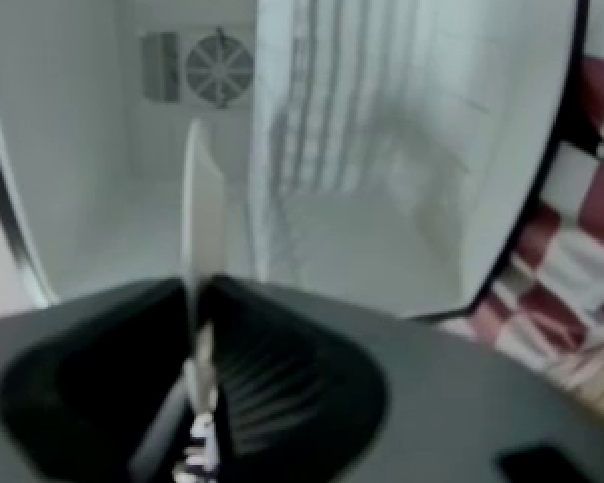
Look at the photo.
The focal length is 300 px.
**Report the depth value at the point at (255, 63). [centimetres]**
28.5 cm

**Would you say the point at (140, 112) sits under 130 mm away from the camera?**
No

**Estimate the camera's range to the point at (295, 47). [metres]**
0.306 m

